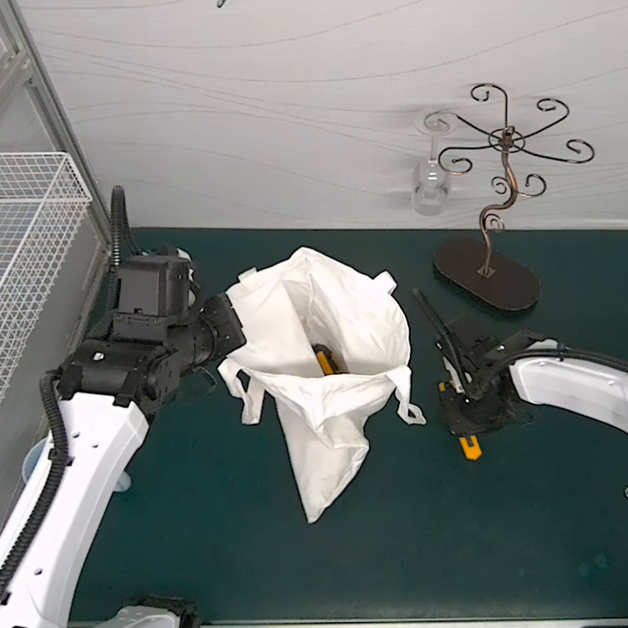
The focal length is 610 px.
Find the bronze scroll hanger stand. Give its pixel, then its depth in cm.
(464, 265), 116.2 cm
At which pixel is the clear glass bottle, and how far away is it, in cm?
(431, 184), 101.6 cm
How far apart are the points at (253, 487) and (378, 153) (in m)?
0.61
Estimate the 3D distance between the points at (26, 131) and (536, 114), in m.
0.83
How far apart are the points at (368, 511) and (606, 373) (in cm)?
45.1
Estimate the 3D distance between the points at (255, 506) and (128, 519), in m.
0.19
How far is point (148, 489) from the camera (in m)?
0.89
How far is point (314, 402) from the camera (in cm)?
70.5
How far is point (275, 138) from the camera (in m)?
1.12
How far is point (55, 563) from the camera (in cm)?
41.9
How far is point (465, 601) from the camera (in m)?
0.80
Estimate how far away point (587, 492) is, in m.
0.90
